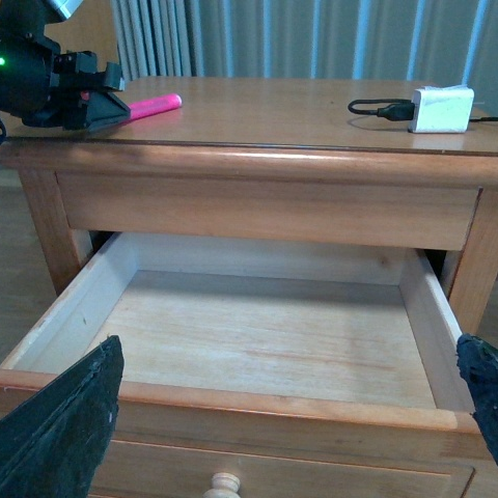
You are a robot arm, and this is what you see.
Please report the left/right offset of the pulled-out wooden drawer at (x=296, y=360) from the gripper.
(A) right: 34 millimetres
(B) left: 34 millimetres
(A)

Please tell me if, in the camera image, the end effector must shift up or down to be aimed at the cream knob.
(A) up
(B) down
(B)

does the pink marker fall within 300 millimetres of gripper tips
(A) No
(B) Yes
(A)

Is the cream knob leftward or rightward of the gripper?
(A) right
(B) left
(B)

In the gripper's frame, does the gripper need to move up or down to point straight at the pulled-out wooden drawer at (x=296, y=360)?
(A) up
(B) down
(B)

